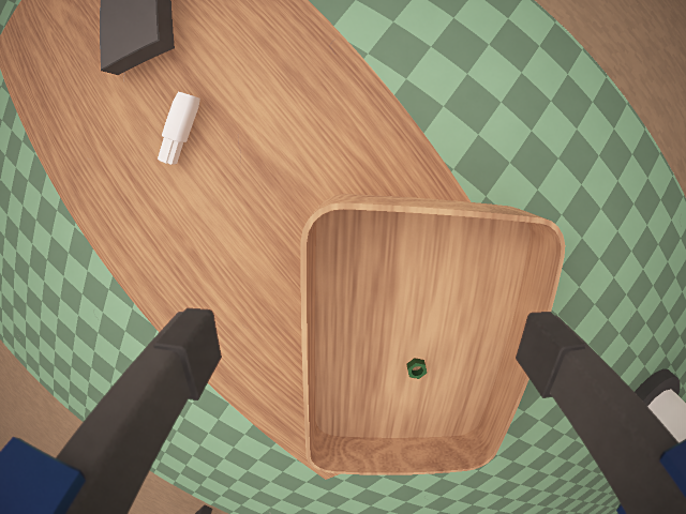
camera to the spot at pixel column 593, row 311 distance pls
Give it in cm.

20.5

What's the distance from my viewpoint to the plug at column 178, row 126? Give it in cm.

16.8

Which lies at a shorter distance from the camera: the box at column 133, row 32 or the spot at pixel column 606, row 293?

box at column 133, row 32

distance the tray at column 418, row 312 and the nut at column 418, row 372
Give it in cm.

4.7

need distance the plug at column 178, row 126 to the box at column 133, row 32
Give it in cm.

7.7

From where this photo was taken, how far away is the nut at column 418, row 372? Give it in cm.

21.7

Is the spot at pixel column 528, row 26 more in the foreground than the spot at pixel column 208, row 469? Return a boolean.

True

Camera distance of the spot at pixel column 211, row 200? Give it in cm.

19.4

